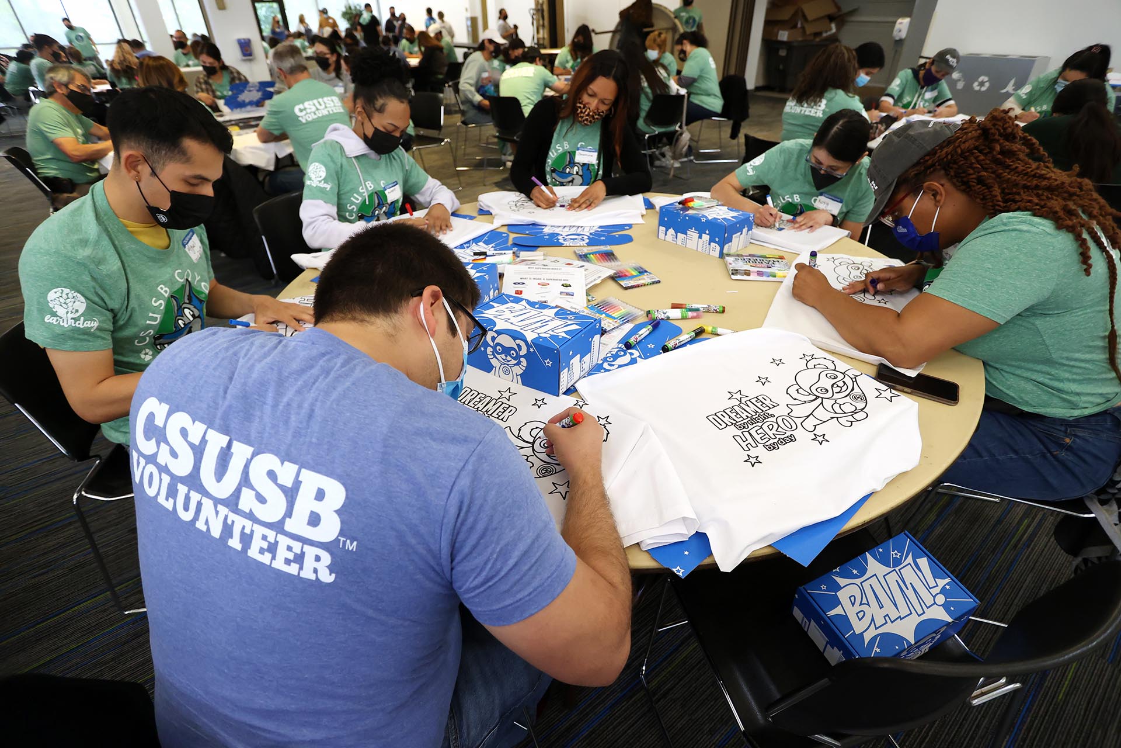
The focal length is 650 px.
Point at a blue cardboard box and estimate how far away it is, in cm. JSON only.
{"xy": [883, 605], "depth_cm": 94.6}
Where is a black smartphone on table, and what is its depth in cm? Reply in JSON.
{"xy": [918, 385], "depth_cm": 103.5}
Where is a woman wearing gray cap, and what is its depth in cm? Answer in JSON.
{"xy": [923, 87], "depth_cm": 373.1}
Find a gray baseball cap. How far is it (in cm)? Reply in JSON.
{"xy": [902, 157], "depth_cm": 118.7}
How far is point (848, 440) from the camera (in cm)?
89.6
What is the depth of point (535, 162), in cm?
206.7
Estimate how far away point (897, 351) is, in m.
1.053
